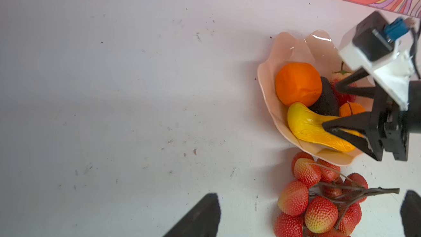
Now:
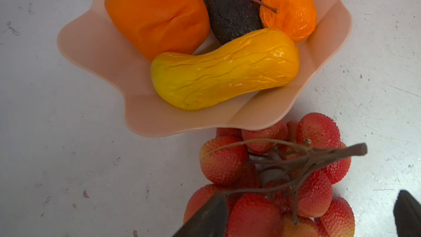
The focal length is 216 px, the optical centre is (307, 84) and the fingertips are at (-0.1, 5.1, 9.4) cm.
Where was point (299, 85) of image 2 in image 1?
[353, 156]
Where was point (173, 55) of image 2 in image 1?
[305, 106]
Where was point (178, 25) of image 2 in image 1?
[310, 94]
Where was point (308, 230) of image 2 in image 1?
out of view
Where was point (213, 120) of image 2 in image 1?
[306, 149]
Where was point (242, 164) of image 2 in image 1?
[319, 180]
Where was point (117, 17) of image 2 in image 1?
[291, 75]
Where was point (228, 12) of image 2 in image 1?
[329, 101]
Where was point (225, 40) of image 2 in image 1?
[322, 112]
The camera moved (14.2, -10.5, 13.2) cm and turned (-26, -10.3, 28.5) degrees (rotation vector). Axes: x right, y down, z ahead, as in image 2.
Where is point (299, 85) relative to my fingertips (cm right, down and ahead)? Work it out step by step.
Match in image 1: (353, 156)
Lens distortion: small
Without the rotation = (353, 156) rotated by (26, 10.3, -28.5) degrees = (399, 18)
Parallax in x = 399 − 299 = 100 px
Pixels from centre = 399 − 307 = 92 px
Depth = (focal length × move right − pixels from centre × move ahead) / parallax = (216 × 14.2 − 92 × 13.2) / 100 = (3067.2 − 1214.4) / 100 = 1852.8 / 100 = 18.5 cm
Right of the camera = (x − centre x) × depth / focal length = (299 − 307) × 18.5 / 216 = -0.7 cm
Down from the camera = (y − centre y) × depth / focal length = (85 − 84) × 18.5 / 216 = 0.1 cm
From the fingertips = (right, down, depth) − fingertips = (-0.7, 0.1, 18.5) − (-0.1, 5.1, 9.4) = (-0.6, -5.0, 9.1) cm
Would closing now pinch that exact spot? no
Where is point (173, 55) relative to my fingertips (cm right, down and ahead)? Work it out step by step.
Match in image 1: (305, 106)
Lens distortion: small
Without the rotation = (305, 106) rotated by (26, 10.3, -28.5) degrees = (330, -4)
Parallax in x = 330 − 173 = 157 px
Pixels from centre = 330 − 307 = 23 px
Depth = (focal length × move right − pixels from centre × move ahead) / parallax = (216 × 14.2 − 23 × 13.2) / 157 = (3067.2 − 303.6) / 157 = 2763.6 / 157 = 17.6 cm
Right of the camera ≈ -11.0 cm
Down from the camera ≈ -2.2 cm
From the fingertips = (right, down, depth) − fingertips = (-11.0, -2.2, 17.6) − (-0.1, 5.1, 9.4) = (-10.9, -7.3, 8.2) cm
Would closing now pinch that exact spot? no
